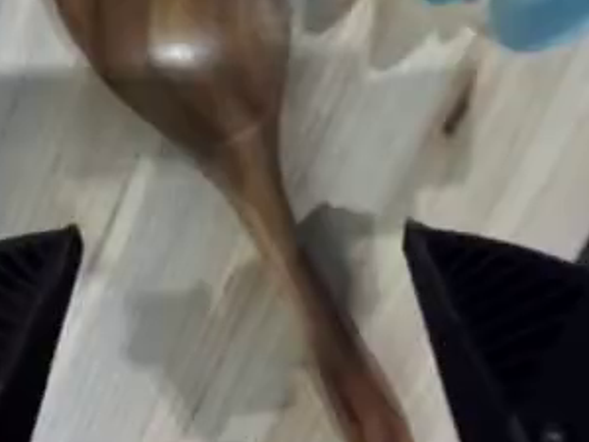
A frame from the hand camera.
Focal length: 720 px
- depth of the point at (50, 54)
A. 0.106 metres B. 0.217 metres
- B
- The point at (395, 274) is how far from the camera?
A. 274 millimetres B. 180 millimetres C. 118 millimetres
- A
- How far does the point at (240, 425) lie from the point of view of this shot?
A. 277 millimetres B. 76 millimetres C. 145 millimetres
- A
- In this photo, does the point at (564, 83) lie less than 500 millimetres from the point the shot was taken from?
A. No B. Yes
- B
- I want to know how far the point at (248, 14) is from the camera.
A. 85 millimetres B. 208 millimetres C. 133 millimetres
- B
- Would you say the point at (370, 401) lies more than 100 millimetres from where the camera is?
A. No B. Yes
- B
